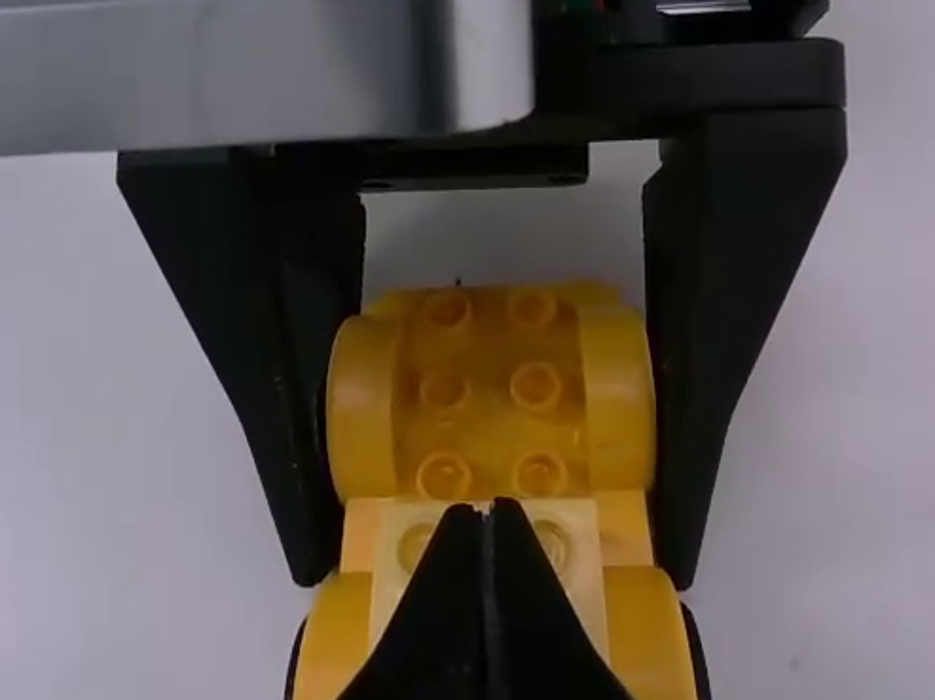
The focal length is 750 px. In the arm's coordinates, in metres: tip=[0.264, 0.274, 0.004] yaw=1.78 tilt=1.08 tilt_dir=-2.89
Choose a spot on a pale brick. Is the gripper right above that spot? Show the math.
Pale brick: at (577, 552)
Spot straight below the gripper: (502, 613)
Offset right in the image ~ 0.012 m
Offset up in the image ~ 0.000 m
Image right, in the arm's axes = (cos(yaw), sin(yaw)) = (cos(1.78), sin(1.78)) = (-0.208, 0.978)
Image up, in the arm's axes = (-sin(yaw), cos(yaw)) = (-0.978, -0.208)
Move = offset right * image right + offset up * image up = 0.012 * (-0.208, 0.978) + 0.000 * (-0.978, -0.208) = (-0.002, 0.012) m
New position = tip + move = (0.264, 0.274) + (-0.002, 0.012) = (0.262, 0.286) m
Distance to move = sqrt((-0.002)**2 + 0.012**2) = 0.012 m
Lined up (within 0.02 m)? 0.012 < 0.02, so yes
